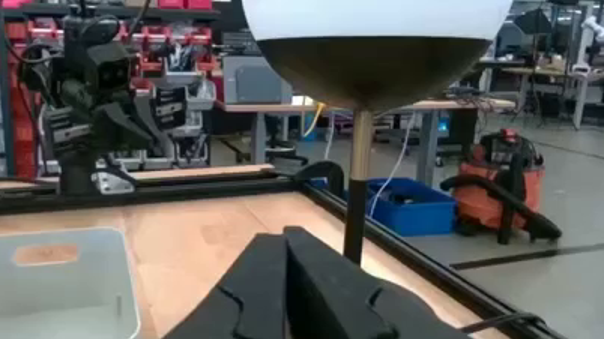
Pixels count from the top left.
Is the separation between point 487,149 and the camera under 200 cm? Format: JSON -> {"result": false}
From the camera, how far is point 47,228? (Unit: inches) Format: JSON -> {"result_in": 24.2}
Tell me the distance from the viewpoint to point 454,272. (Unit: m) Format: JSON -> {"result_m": 0.551}
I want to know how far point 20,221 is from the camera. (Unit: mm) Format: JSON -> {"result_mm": 629}
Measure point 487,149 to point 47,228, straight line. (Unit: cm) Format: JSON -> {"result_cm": 272.0}
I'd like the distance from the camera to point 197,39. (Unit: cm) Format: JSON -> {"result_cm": 221.9}
